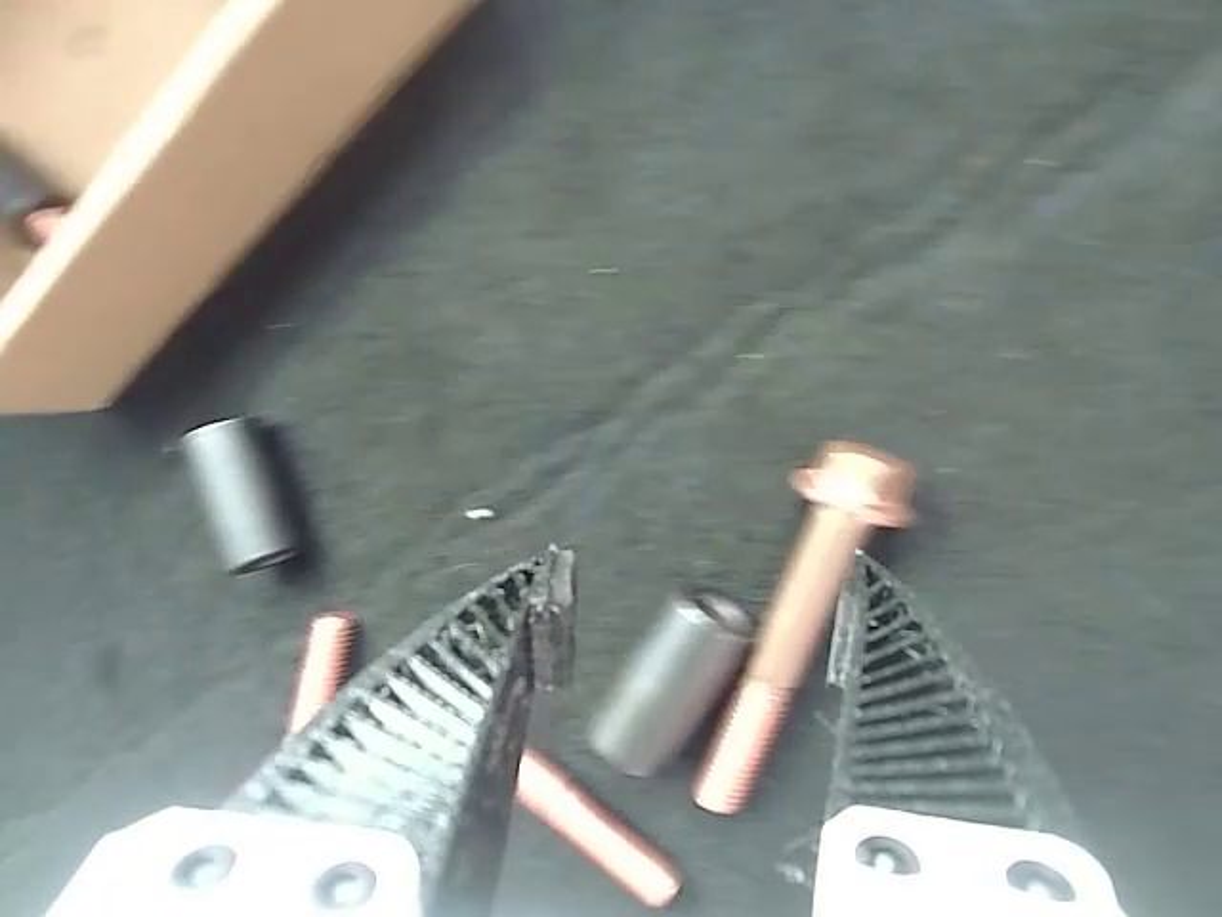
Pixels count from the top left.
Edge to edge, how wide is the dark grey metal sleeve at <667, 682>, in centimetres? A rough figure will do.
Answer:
2 centimetres
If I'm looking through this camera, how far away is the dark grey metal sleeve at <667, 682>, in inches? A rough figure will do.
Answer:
7 inches
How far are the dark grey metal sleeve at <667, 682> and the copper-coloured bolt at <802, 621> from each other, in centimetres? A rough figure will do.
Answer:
3 centimetres
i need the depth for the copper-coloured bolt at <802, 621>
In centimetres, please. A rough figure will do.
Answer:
16 centimetres
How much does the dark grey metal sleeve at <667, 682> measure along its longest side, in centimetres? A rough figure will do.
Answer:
4 centimetres
